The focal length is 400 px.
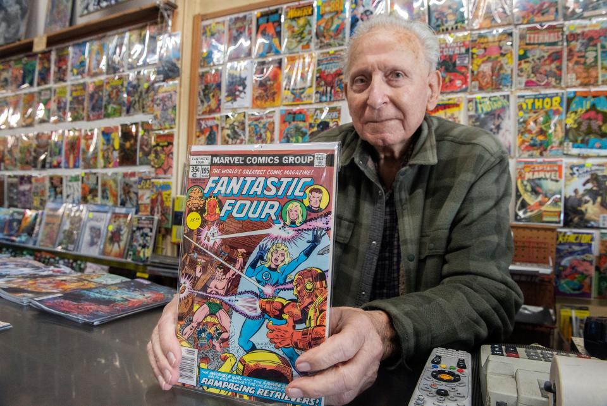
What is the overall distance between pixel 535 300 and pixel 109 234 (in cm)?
215

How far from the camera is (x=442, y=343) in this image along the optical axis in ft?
2.27

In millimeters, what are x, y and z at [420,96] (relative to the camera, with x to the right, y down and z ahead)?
(300, -272, 1023)

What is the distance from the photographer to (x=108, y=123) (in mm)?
2539

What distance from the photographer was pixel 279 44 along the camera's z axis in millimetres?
1985

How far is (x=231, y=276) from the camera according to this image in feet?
1.73

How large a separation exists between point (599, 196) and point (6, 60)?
3.92 m

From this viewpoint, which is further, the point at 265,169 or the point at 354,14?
the point at 354,14

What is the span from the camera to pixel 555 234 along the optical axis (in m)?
1.42

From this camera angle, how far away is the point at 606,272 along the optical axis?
1440 millimetres

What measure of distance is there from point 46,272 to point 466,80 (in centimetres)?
170

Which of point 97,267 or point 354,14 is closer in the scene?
point 354,14

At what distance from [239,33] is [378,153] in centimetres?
134

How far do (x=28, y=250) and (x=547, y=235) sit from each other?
308cm

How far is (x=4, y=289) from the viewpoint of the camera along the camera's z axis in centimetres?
107

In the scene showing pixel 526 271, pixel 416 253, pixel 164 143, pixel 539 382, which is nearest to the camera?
pixel 539 382

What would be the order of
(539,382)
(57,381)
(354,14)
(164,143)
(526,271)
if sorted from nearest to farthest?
(539,382) → (57,381) → (526,271) → (354,14) → (164,143)

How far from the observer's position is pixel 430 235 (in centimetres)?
94

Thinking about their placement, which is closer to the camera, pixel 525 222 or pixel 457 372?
pixel 457 372

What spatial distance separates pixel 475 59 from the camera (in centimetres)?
161

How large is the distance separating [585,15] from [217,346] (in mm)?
1713

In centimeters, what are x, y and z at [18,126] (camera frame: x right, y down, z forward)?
(-214, -57, 301)

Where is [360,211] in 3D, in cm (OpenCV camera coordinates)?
(15, 2, 105)
